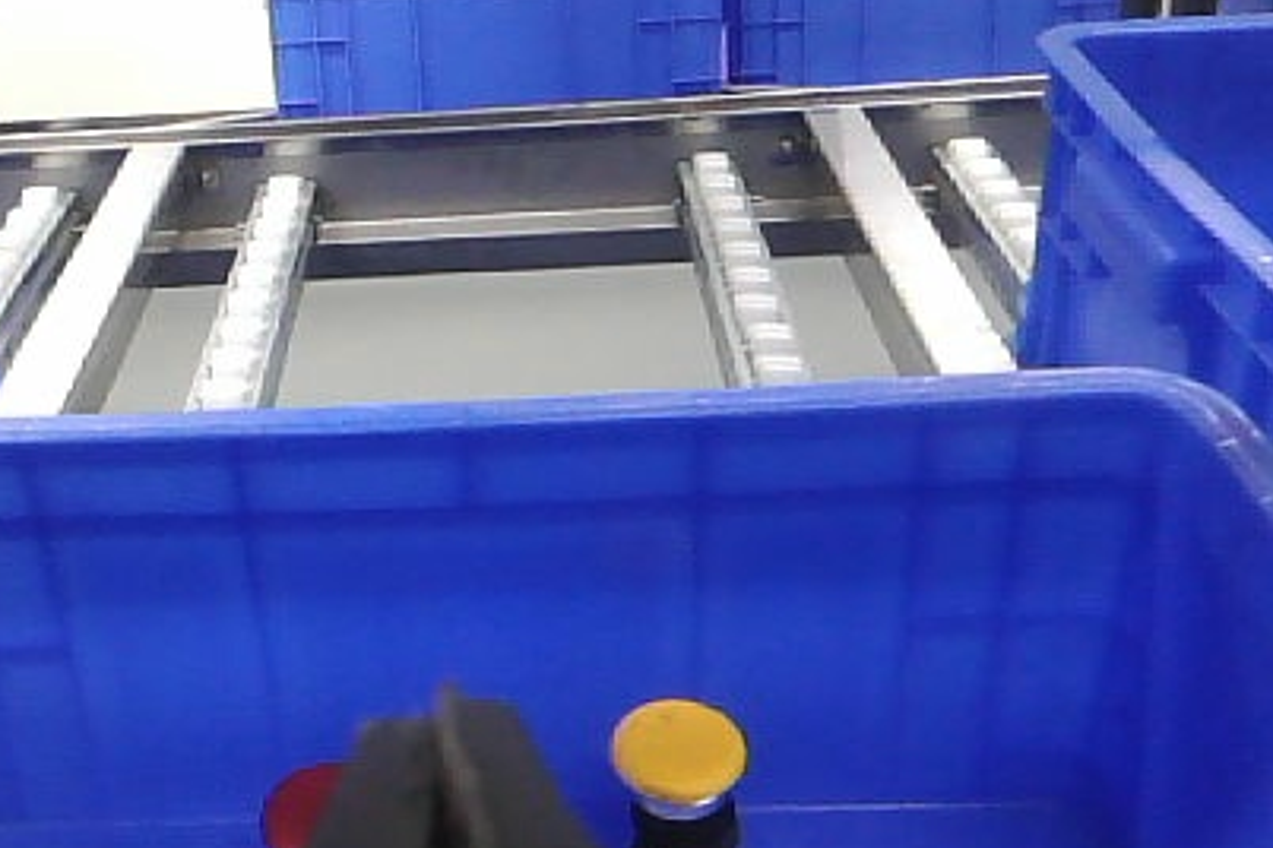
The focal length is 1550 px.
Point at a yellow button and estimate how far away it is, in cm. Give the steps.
Position in the image: (682, 754)
Edge pixels: (612, 751), (745, 751)
Size in pixels = 745 − 612 = 133 px
True size ≈ 3.7 cm
Distance from the camera = focal length × true size / size in pixels = 1550 × 3.7 / 133 = 43.1 cm
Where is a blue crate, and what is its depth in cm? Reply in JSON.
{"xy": [900, 11], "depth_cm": 163.3}
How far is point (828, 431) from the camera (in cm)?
44.7
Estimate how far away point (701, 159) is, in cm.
106.6
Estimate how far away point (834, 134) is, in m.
1.026
